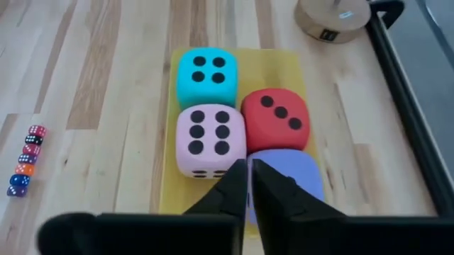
(1) Is the tiny purple die at 27,159 lost if only the left half of the frame is kept?
A: no
B: yes
Solution: A
(2) Was the camera aimed too far left to have the tiny purple die at 27,159 centred?
A: no
B: yes
Solution: A
(3) If the screen darkens row by row starting at the top, which of the tiny purple die at 27,159 or the red die at 274,112 goes dark first?
A: the tiny purple die
B: the red die
Solution: B
